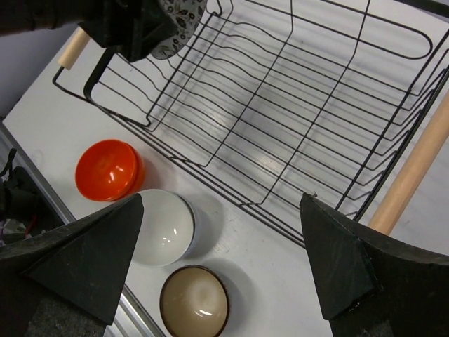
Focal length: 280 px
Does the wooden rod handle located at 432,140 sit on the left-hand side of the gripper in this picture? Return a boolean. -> false
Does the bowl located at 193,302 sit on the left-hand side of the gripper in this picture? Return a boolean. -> true
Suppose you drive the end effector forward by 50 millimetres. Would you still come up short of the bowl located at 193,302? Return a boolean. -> false
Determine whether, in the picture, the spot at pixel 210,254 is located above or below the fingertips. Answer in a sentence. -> The spot at pixel 210,254 appears below the fingertips in the picture.
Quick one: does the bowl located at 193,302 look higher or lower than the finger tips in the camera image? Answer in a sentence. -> The bowl located at 193,302 is lower in the camera image.
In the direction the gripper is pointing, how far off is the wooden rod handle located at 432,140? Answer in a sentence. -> The axial distance from the jaws to the wooden rod handle located at 432,140 is 3.6 inches.
